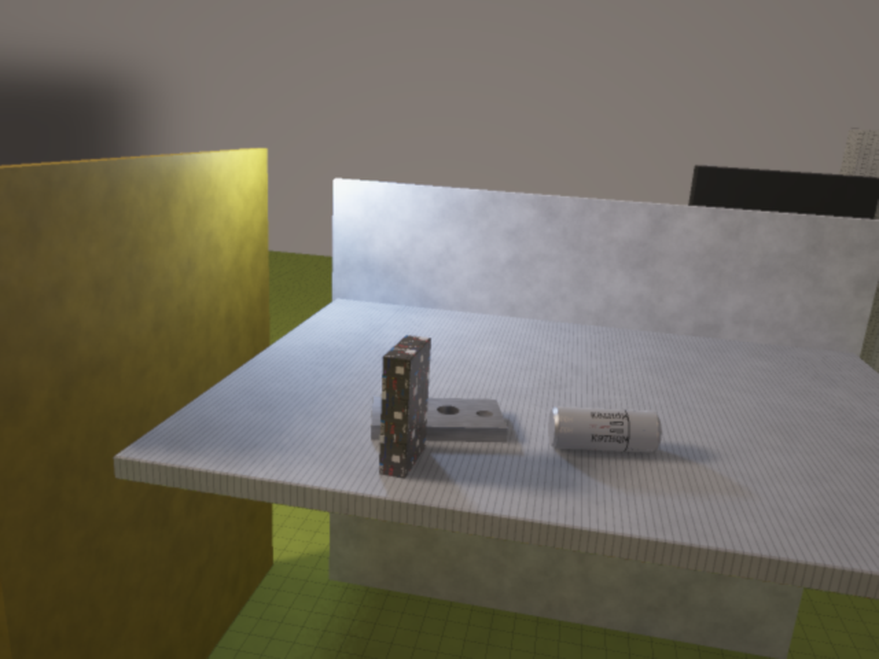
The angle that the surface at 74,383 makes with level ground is 90 deg.
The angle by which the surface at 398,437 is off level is 90 deg.
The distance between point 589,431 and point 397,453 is 25 cm.
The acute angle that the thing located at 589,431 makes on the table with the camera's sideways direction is 1 deg.
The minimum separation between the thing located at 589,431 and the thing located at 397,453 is 16 cm.
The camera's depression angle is 17 deg.
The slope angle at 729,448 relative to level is 0 deg.
